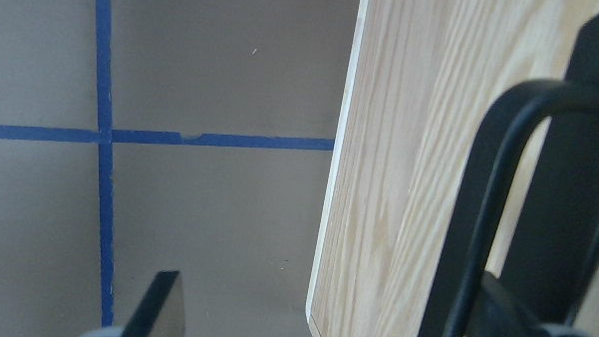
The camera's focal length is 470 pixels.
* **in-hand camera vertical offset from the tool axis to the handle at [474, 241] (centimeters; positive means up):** 2.6
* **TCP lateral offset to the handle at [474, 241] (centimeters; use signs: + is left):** -3.9
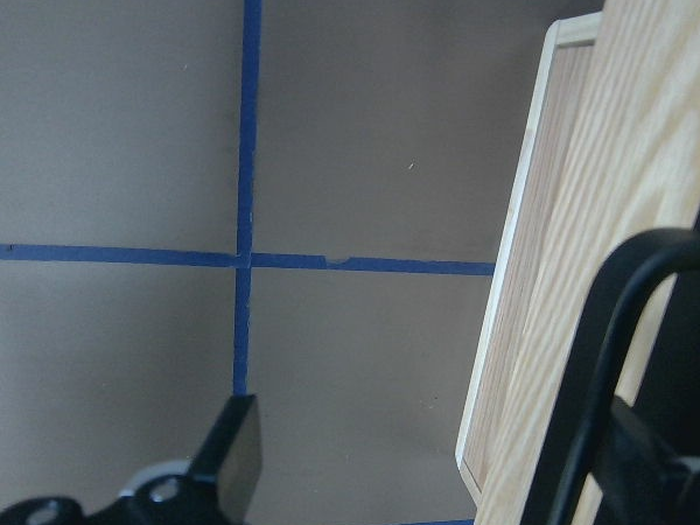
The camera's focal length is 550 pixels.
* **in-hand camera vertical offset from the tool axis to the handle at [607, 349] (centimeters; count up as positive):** 2.9
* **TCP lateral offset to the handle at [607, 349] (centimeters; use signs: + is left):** -4.0
